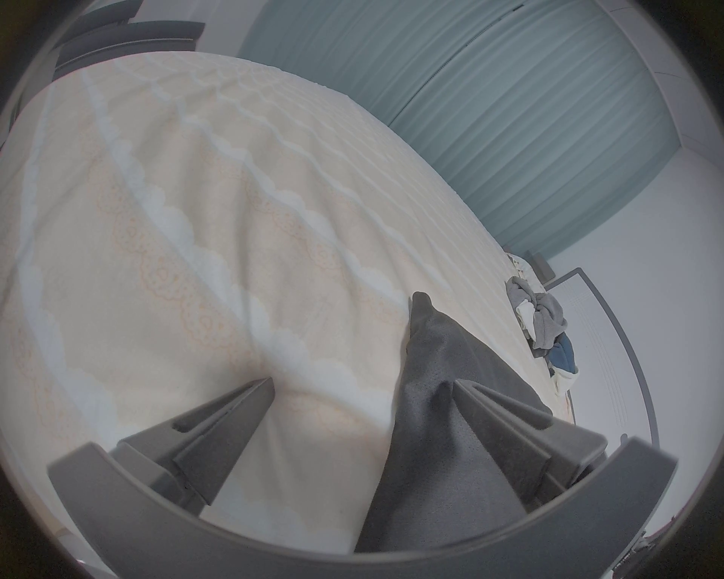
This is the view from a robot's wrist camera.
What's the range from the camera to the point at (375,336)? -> The camera is 11.4 cm from the point at (375,336).
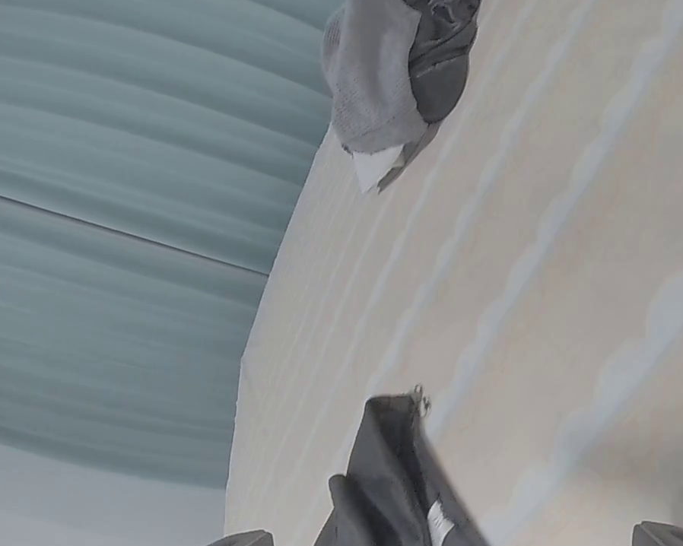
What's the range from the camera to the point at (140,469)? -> The camera is 224.2 cm from the point at (140,469).
